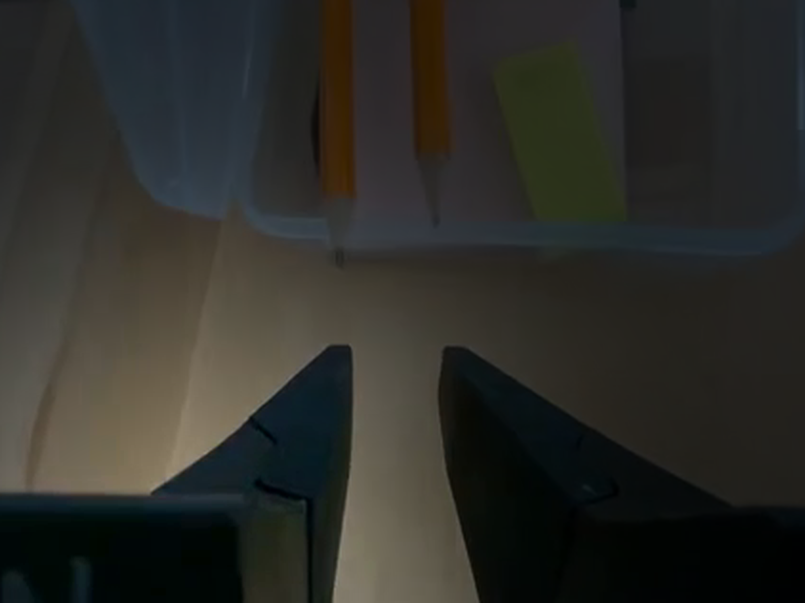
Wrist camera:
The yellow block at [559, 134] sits 15.3 centimeters from the camera.
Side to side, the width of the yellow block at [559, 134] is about 2.4 centimeters.
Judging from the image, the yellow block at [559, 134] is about 4.6 centimeters long.
